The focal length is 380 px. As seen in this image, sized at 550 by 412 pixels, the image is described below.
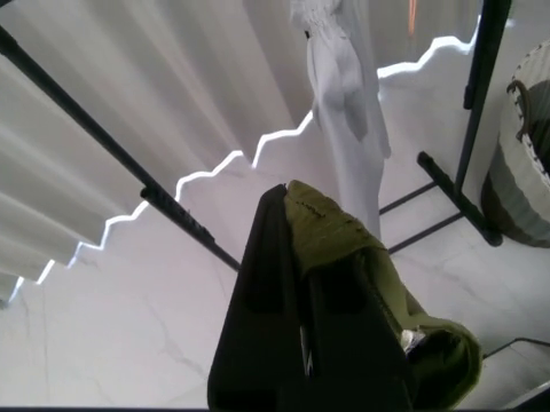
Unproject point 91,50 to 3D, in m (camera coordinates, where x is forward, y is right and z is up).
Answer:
(1.038, -0.531, 0.449)

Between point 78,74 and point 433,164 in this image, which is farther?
point 433,164

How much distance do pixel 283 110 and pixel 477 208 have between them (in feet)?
2.568

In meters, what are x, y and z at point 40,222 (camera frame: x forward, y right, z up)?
(1.409, -0.925, -0.066)

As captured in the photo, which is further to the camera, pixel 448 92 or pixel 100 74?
pixel 448 92

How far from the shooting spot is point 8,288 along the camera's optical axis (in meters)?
1.597

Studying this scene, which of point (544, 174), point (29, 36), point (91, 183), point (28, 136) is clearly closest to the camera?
point (544, 174)

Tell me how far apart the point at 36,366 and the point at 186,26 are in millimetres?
1426

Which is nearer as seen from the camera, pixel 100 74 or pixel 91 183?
pixel 100 74

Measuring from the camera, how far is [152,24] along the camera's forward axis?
105.1 cm

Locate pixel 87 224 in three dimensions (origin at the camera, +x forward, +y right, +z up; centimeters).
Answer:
(154.3, -80.2, -8.1)

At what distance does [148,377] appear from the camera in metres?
1.296

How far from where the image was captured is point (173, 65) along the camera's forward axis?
1.180m

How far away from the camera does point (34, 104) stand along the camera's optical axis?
1069 mm

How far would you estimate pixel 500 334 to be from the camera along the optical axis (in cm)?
105.8

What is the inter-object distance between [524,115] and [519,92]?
0.226 feet

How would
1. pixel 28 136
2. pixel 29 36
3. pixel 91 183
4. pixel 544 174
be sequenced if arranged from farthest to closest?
pixel 91 183, pixel 28 136, pixel 29 36, pixel 544 174

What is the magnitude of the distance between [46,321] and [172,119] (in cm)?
102.7

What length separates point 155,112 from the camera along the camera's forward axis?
4.244ft

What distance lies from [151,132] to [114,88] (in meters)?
0.229

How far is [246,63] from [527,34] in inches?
43.90

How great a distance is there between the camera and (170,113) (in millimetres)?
1321

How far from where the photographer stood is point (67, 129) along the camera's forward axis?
1.197 metres
